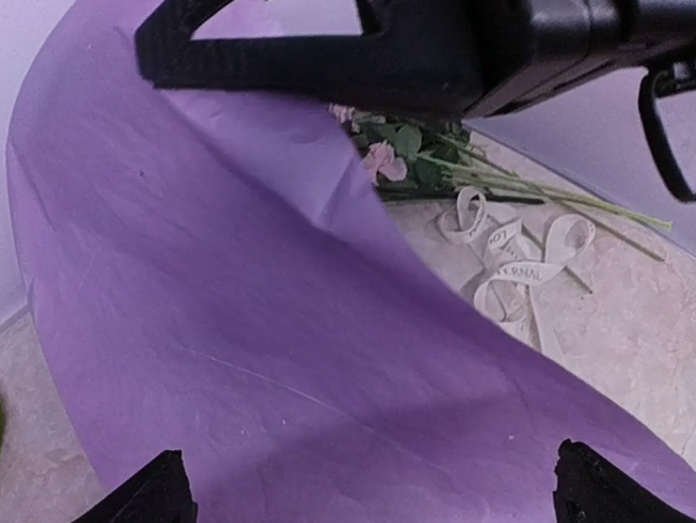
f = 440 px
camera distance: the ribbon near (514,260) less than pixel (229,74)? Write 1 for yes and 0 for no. 0
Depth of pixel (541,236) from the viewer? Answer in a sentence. It's roughly 459 millimetres from the lens.
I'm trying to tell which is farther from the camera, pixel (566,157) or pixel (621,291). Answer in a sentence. Pixel (566,157) is more distant.
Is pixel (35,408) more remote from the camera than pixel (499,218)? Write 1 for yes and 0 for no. 0
